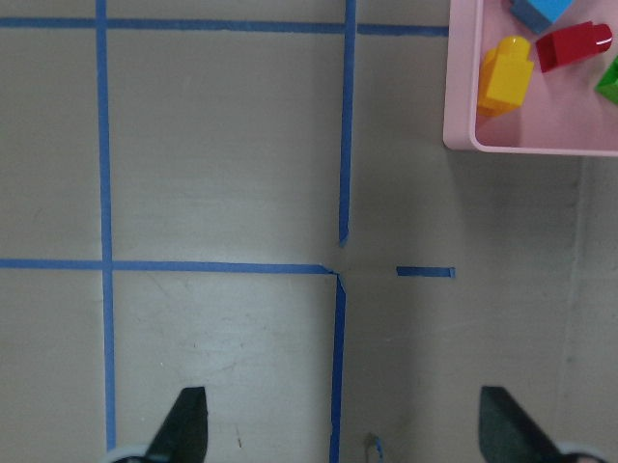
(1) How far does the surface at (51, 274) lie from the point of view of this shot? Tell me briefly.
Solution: 18.1 inches from the camera.
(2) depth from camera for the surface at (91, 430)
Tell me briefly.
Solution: The camera is 18.9 inches from the surface at (91, 430).
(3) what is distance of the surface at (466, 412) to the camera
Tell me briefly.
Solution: The camera is 18.9 inches from the surface at (466, 412).
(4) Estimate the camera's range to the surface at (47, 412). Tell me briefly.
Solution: It's about 18.8 inches away.
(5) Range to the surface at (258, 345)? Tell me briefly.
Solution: The camera is 18.5 inches from the surface at (258, 345).
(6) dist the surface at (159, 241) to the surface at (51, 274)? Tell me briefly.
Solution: Around 4.6 inches.
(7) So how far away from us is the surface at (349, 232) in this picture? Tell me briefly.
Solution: Somewhere near 18.0 inches.
